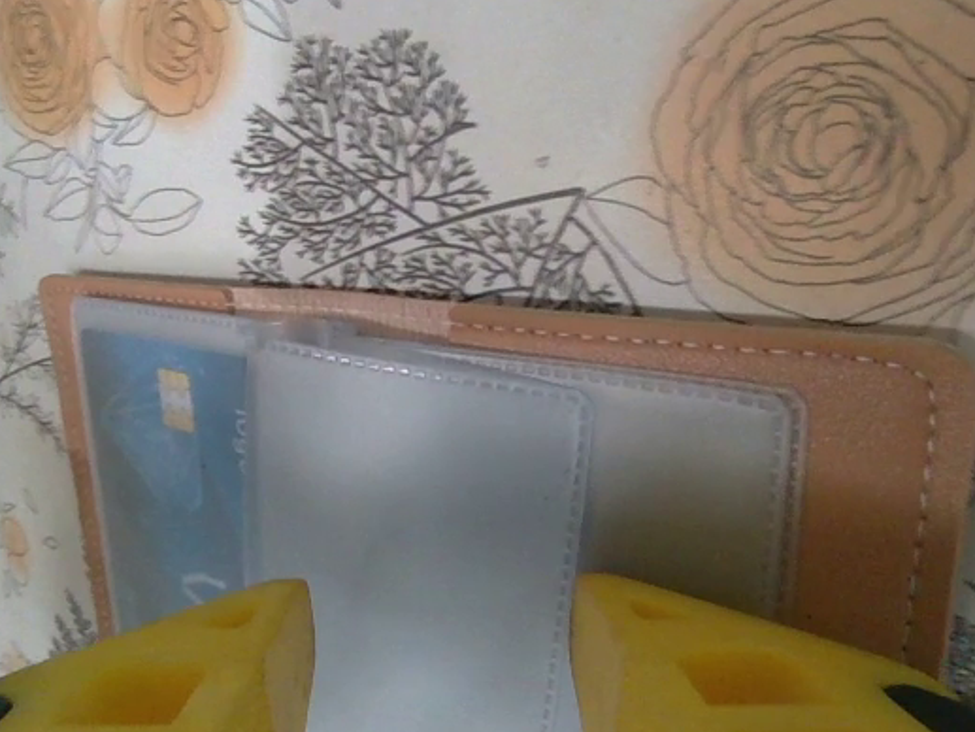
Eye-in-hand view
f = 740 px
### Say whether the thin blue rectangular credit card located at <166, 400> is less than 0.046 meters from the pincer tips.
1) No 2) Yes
1)

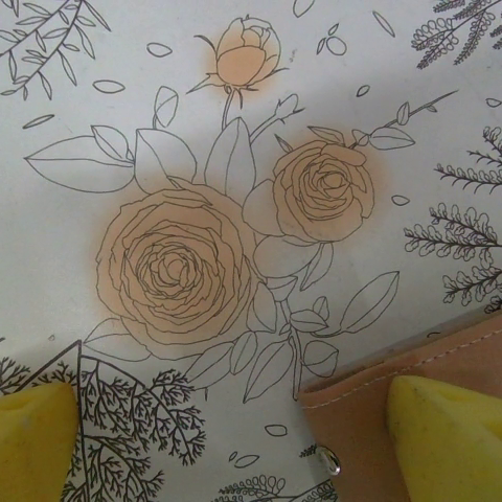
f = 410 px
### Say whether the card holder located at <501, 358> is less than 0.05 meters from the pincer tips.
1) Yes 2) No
2)

